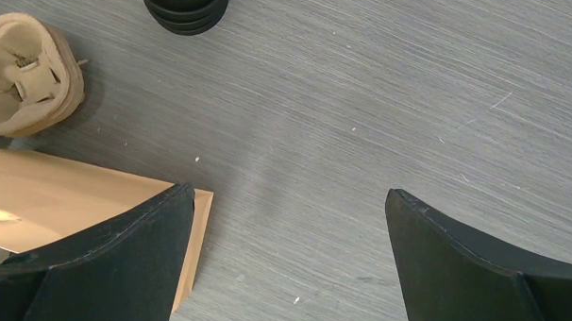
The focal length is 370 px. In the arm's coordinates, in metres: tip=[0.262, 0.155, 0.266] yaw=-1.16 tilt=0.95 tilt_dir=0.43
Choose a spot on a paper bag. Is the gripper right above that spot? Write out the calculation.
Paper bag: pixel (41, 217)
Where the gripper would land: (296, 187)
Error right in the picture ≈ -0.106 m
Error up in the picture ≈ -0.011 m
Picture right, in the arm's axes = (cos(yaw), sin(yaw)) = (cos(-1.16), sin(-1.16)) = (0.399, -0.917)
Picture up, in the arm's axes = (-sin(yaw), cos(yaw)) = (0.917, 0.399)
Move = error right · picture right + error up · picture up = -0.106 · (0.399, -0.917) + (-0.011) · (0.917, 0.399) = (-0.052, 0.093) m
Target = tip + move = (0.262, 0.155) + (-0.052, 0.093) = (0.210, 0.248) m
Distance to move = √((-0.052)² + 0.093²) = 0.107 m
Lined up (within 0.02 m)? 0.107 ≥ 0.02, so no
